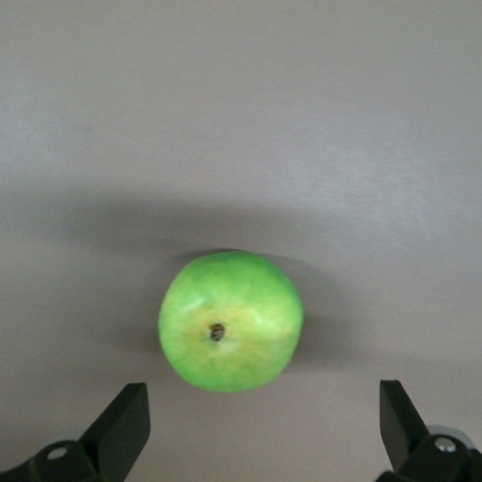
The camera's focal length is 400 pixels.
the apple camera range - 19.6 cm
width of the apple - 7.5 cm
